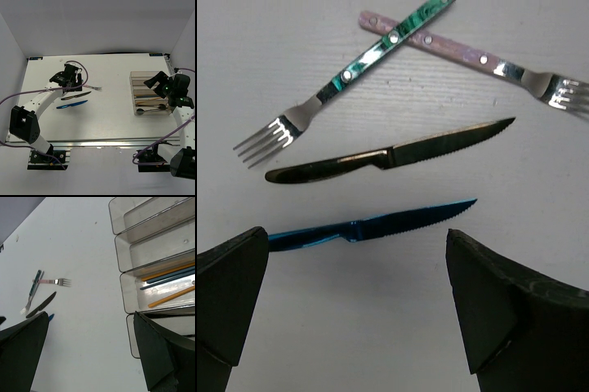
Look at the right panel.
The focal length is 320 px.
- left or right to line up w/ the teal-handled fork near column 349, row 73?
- Left.
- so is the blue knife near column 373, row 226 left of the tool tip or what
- No.
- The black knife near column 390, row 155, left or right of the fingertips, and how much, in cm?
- Right: 2.4 centimetres.
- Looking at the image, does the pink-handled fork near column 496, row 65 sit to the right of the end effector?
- Yes.
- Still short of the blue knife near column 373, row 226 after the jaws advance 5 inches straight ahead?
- No.
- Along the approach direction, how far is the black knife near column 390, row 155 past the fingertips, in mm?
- 123 millimetres.
